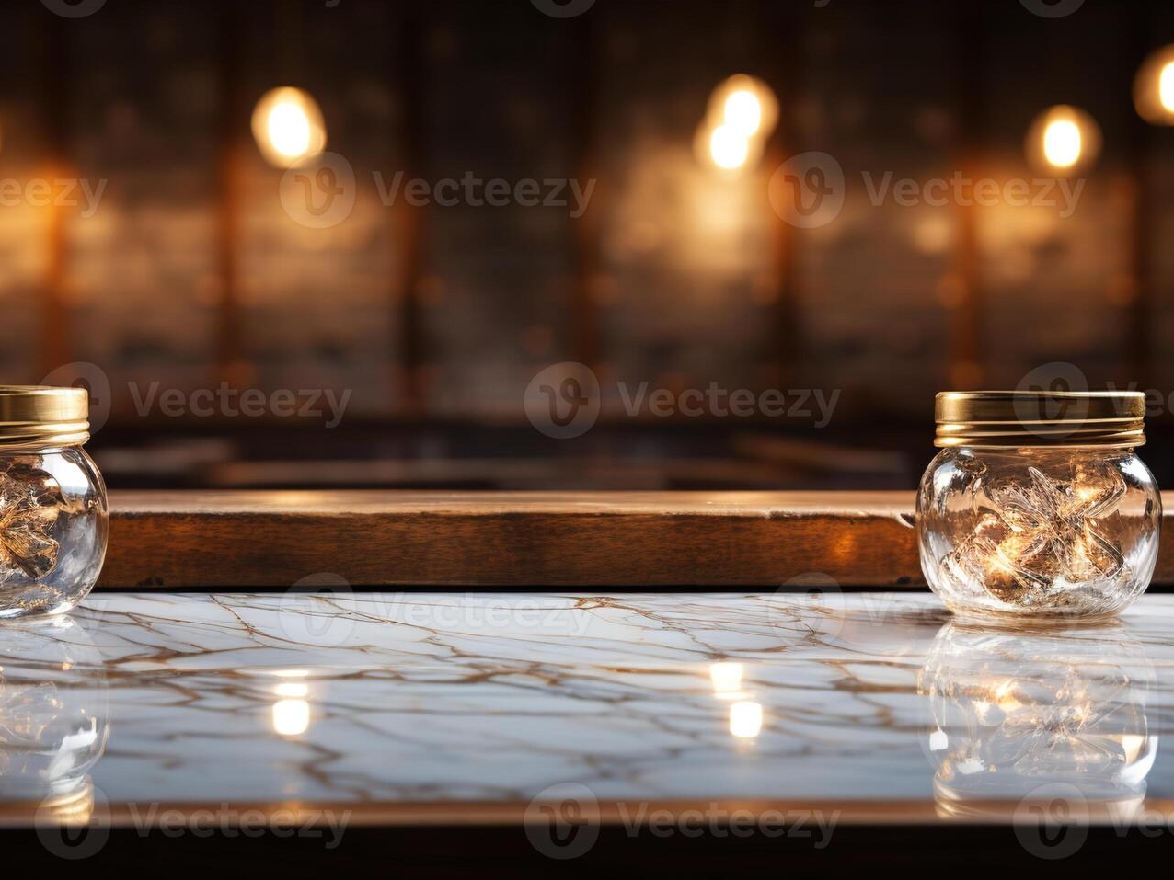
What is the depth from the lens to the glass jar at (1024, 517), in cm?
99.6
